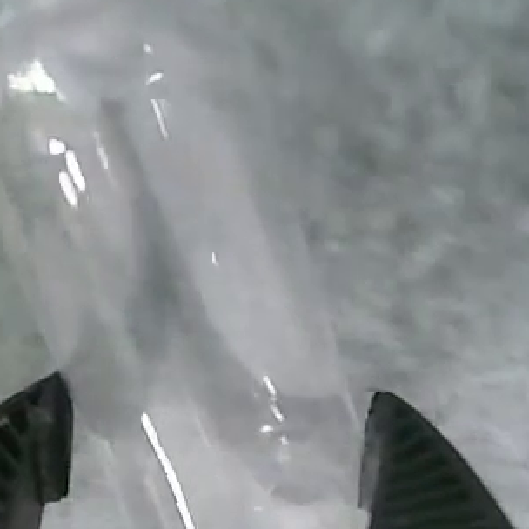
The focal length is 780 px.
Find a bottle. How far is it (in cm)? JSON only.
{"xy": [117, 107], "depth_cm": 12.5}
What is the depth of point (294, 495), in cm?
15.3
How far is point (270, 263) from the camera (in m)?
0.136
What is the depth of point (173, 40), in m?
0.122
